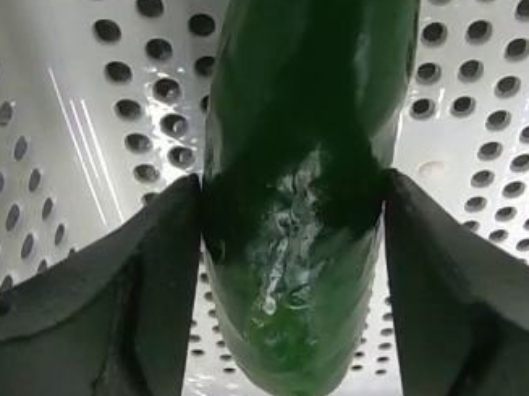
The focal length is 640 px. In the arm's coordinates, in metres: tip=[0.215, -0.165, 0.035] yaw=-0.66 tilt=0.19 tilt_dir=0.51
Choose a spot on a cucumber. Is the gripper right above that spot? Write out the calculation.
Cucumber: at (314, 78)
Where the gripper would land: (292, 191)
Offset right in the image ~ 0.003 m
Offset up in the image ~ 0.045 m
Image right, in the arm's axes = (cos(yaw), sin(yaw)) = (cos(-0.66), sin(-0.66)) = (0.790, -0.613)
Image up, in the arm's axes = (-sin(yaw), cos(yaw)) = (0.613, 0.790)
Move = offset right * image right + offset up * image up = 0.003 * (0.790, -0.613) + 0.045 * (0.613, 0.790) = (0.030, 0.034) m
Goal = tip + move = (0.215, -0.165) + (0.030, 0.034) = (0.245, -0.131) m
Distance to move = sqrt(0.030**2 + 0.034**2) = 0.045 m
Lined up (within 0.02 m)? 0.045 >= 0.02, so no
